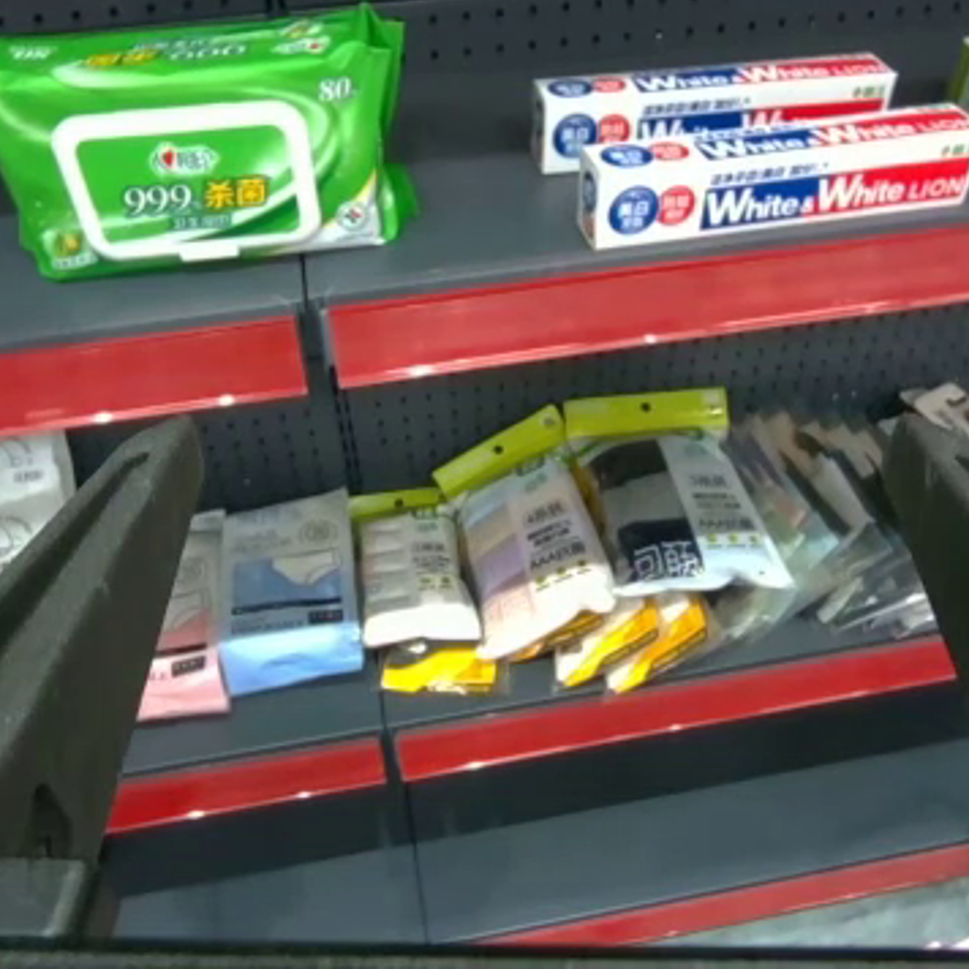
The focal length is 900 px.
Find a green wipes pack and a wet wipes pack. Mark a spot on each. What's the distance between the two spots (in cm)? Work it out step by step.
Green wipes pack: at (183, 140), depth: about 41.1 cm
Wet wipes pack: at (292, 641), depth: about 73.6 cm
Difference across the image: about 28.9 cm
Depth difference = 73.6 - 41.1 = 32.5 cm
Distance = sqrt(difference across the image^2 + depth difference^2) = sqrt(28.9^2 + 32.5^2) = 43.5 cm
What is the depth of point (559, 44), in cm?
64.3
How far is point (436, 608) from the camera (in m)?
0.749
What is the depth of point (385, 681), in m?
0.745
